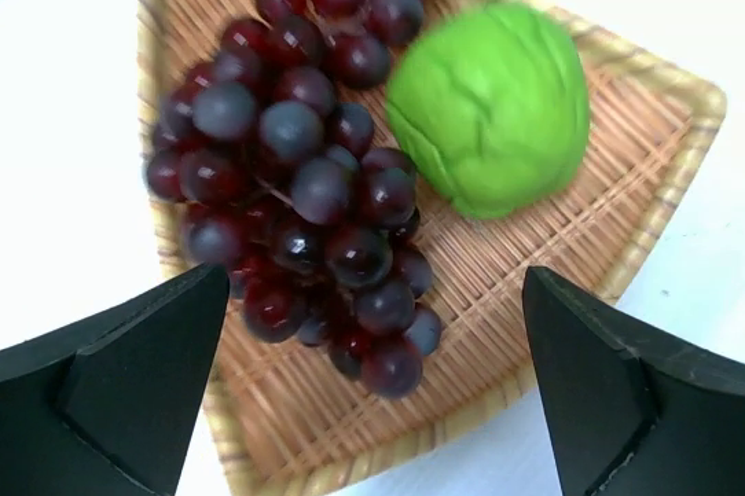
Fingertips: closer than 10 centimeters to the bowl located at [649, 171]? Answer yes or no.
No.
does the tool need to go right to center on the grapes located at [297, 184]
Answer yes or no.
No.
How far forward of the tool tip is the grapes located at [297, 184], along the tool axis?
1.1 inches.
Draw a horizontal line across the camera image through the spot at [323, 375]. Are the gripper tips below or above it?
Above.
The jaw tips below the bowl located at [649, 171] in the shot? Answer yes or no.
Yes.
